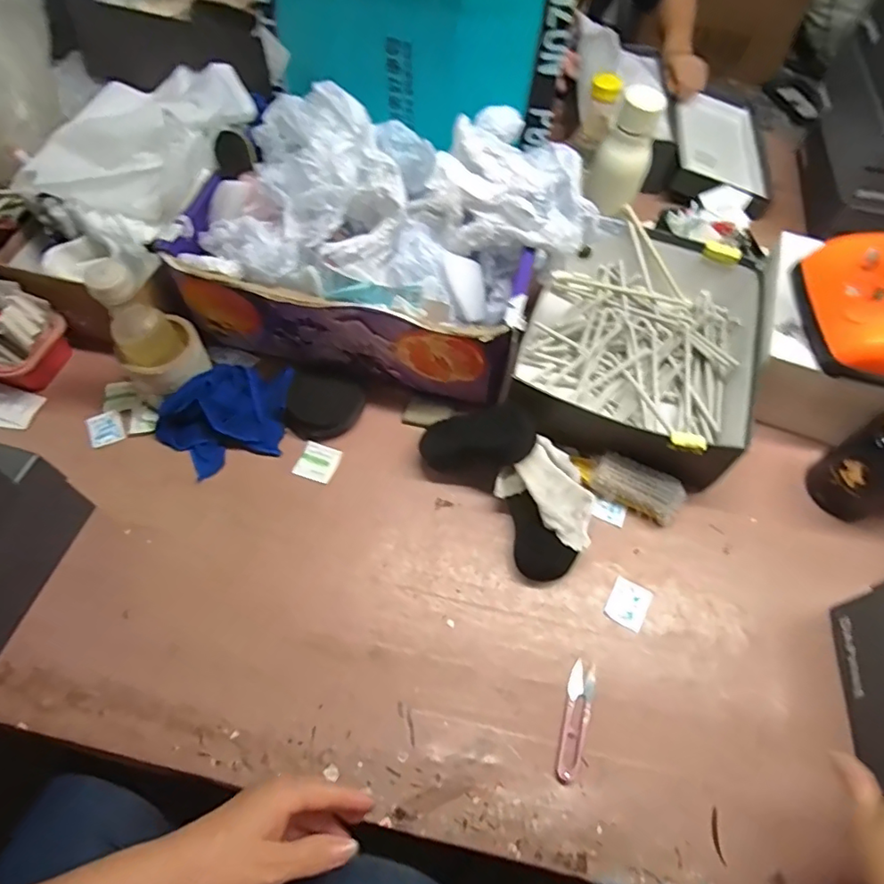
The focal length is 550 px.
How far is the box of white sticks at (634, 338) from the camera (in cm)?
68.6
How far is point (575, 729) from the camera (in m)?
0.508
